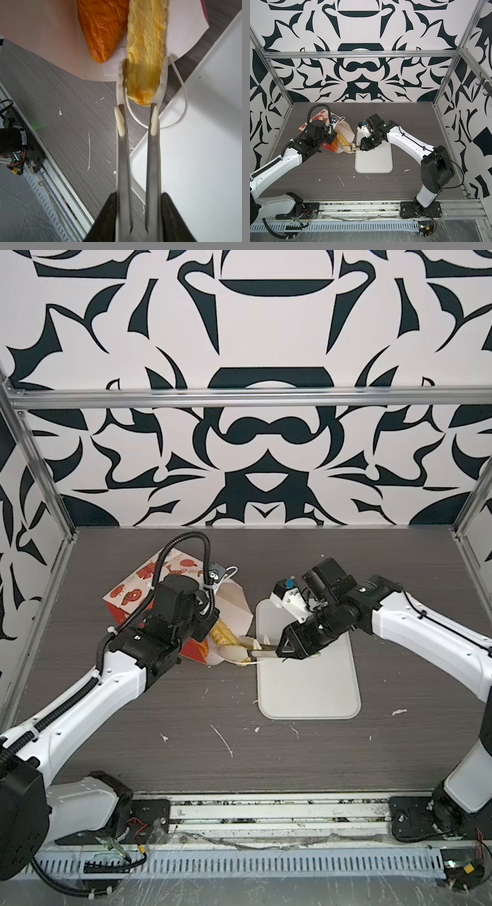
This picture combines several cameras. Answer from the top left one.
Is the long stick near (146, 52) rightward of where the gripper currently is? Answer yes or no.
yes

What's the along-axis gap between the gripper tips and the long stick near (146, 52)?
13.8cm

